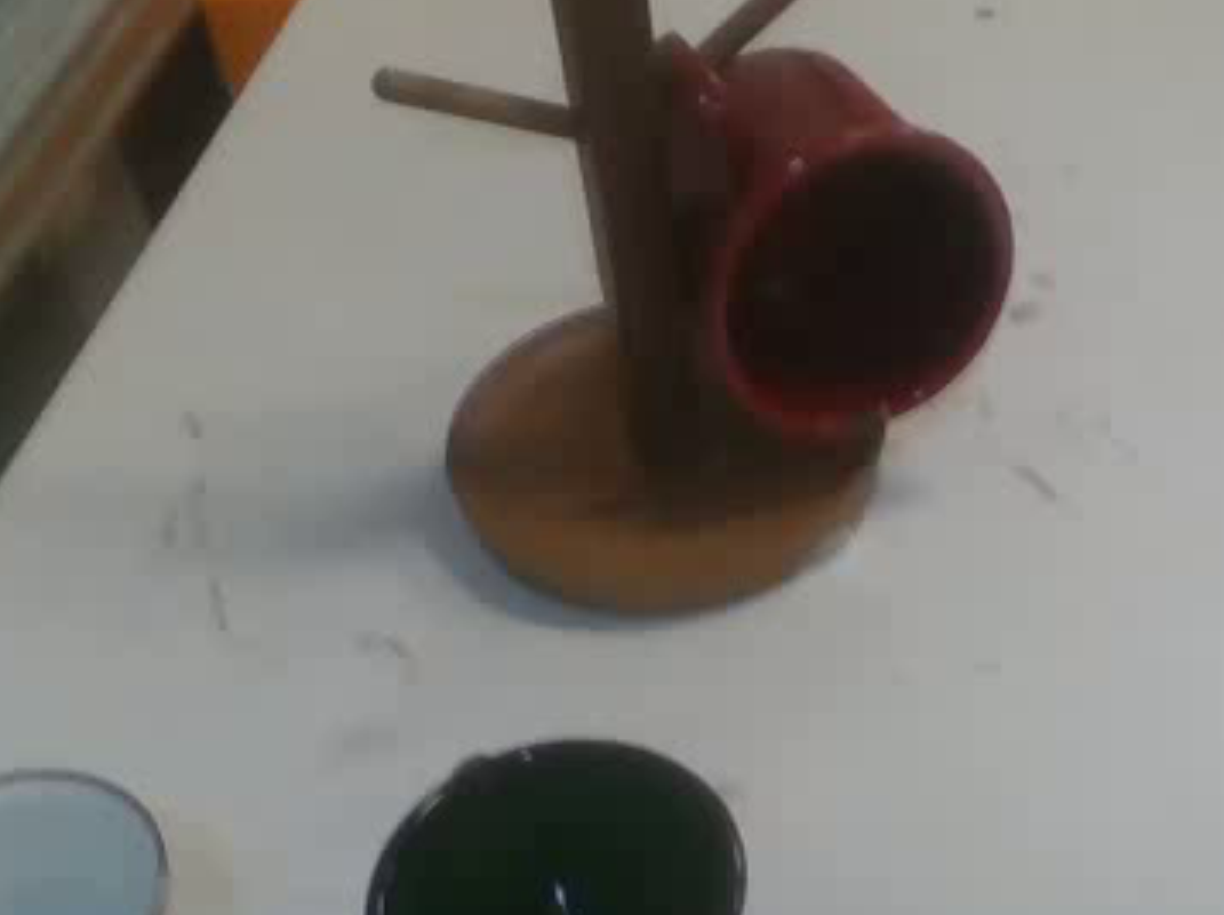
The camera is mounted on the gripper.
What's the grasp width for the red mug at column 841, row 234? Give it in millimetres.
99 mm
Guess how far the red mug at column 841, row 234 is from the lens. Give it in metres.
0.692 m
